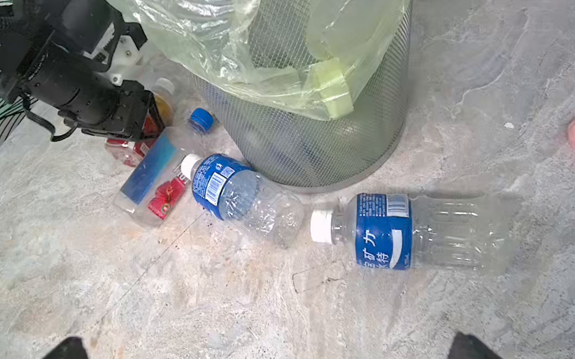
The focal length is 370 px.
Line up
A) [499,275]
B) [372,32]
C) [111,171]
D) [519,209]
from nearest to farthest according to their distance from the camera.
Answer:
1. [372,32]
2. [499,275]
3. [519,209]
4. [111,171]

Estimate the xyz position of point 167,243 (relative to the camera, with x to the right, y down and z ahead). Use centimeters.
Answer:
(-14.7, 7.2, 45.4)

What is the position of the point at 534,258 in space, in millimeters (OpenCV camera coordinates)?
(213, 62, 342)

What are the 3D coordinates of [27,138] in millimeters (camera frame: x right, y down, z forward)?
(-479, -71, 646)

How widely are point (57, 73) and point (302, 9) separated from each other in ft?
0.93

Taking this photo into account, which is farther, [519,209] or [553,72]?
[553,72]

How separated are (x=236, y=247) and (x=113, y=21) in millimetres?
273

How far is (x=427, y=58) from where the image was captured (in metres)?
0.48

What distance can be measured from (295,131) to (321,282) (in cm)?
14.8

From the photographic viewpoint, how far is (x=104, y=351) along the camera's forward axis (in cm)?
40.8

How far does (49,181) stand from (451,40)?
62.4 centimetres

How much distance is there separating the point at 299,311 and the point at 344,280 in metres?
0.05

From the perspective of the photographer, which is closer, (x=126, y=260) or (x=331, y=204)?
(x=331, y=204)

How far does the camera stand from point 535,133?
1.294 ft

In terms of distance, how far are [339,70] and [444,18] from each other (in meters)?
0.34

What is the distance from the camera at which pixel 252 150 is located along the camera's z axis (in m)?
0.38

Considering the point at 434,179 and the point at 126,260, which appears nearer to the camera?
the point at 434,179

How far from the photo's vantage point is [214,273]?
0.42 metres

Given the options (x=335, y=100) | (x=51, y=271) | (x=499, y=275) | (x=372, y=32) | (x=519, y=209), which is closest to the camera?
(x=372, y=32)

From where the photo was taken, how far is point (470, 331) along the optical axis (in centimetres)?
32.9

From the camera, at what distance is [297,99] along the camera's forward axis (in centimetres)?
27.3

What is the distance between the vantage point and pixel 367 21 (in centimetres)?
23.8

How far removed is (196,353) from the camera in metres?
0.38
